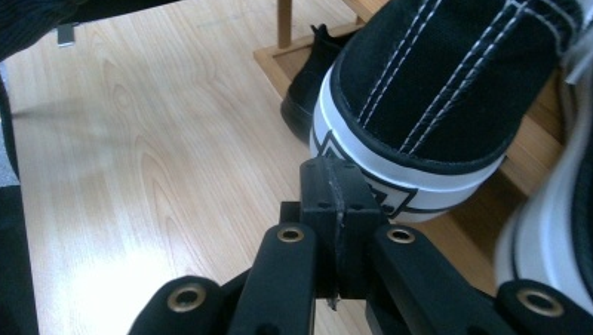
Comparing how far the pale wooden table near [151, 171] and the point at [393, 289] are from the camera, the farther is the pale wooden table near [151, 171].
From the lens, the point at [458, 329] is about 1.9 inches away.
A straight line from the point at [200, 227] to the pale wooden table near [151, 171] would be 3.6 inches long.
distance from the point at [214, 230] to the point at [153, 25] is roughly 13.9 inches
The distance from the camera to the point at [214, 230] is 12.7 inches.
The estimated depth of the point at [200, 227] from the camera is 12.7 inches.
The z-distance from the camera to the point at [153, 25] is 19.3 inches.
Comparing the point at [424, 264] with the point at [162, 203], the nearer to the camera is the point at [424, 264].
